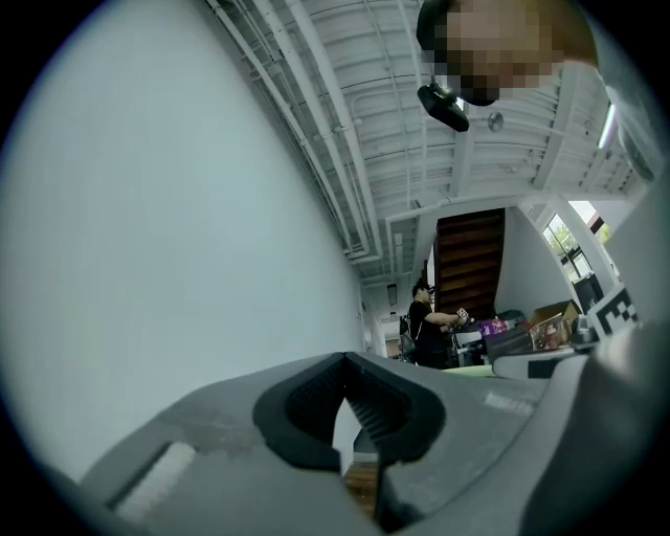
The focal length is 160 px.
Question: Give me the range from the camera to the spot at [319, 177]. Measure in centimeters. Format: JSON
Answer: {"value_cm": 141.7}

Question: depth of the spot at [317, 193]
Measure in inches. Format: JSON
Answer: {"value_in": 61.9}

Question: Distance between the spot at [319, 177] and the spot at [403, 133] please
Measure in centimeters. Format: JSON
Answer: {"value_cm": 93.5}

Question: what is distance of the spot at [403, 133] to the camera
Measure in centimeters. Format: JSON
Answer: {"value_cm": 116.9}

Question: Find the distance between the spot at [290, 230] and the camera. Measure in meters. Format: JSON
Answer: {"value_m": 0.895}

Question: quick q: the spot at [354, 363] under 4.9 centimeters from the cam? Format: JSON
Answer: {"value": false}

